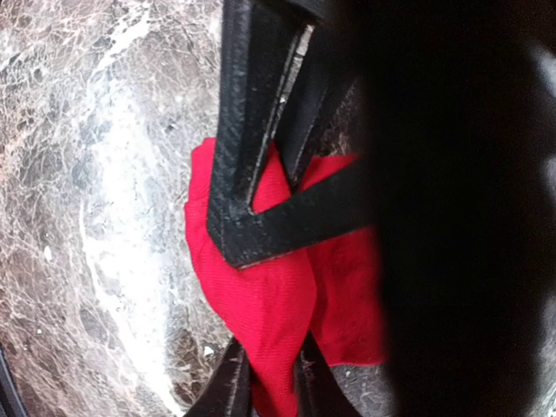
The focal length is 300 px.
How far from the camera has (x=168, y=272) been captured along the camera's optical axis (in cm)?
9.2

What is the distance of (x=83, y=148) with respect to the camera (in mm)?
85

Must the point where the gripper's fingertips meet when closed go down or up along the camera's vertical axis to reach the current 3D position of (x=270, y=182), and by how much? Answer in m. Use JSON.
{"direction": "up", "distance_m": 0.036}

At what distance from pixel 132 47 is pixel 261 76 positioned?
0.065 metres

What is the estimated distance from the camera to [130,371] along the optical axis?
0.093m

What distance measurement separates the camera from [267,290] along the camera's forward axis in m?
0.067

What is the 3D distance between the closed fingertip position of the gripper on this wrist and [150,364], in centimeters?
5.4

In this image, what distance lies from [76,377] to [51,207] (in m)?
0.070

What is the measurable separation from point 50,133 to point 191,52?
0.057 meters

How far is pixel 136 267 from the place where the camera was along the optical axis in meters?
0.091

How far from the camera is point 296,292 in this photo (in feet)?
0.225

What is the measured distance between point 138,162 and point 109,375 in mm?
82

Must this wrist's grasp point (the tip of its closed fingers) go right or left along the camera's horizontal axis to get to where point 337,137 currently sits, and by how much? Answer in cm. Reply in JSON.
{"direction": "right", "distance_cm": 2.1}

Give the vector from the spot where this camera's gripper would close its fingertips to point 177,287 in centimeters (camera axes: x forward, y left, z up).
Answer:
(1.2, 3.1, 0.4)

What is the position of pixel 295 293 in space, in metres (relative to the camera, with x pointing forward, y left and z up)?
(0.068, -0.006, -0.020)

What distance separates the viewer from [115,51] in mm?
83

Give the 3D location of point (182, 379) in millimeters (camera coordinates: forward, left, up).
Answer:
(96, 33, -63)

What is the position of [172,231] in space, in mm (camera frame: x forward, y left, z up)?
(91, 31, -7)

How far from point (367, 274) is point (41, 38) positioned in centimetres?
15.0

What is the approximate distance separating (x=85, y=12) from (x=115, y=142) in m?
0.056

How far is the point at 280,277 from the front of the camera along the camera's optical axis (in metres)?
0.068

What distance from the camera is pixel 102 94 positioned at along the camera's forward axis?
84mm
